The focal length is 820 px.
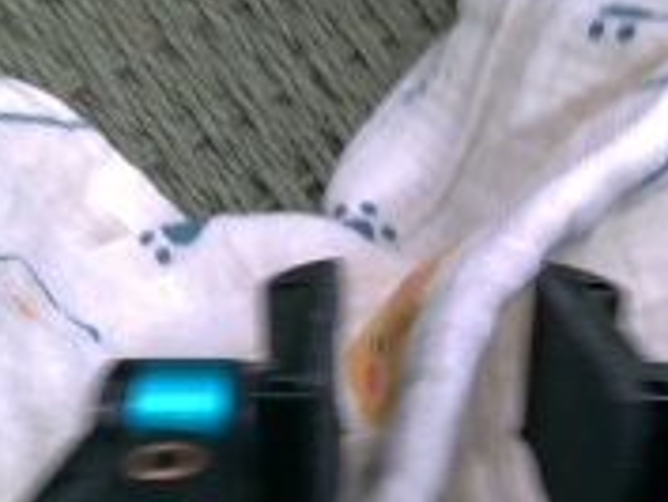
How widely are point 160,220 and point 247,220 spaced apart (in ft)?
0.062

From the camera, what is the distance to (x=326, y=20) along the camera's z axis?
19.2 cm

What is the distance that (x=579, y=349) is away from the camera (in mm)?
89

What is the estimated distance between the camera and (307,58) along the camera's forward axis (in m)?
0.189

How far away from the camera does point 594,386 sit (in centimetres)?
8.4

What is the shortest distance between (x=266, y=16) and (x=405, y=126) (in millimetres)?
43

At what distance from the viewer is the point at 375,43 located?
0.191 meters

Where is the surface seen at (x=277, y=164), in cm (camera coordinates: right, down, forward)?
(-1.2, -1.9, 18.2)

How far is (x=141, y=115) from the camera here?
18.4 cm

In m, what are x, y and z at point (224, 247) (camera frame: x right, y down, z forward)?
(-0.023, -0.001, 0.175)

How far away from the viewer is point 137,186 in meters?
0.178

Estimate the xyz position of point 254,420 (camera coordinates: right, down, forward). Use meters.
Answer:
(-0.008, 0.017, 0.081)

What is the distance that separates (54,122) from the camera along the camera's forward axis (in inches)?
7.11

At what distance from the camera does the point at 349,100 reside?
18.6 centimetres
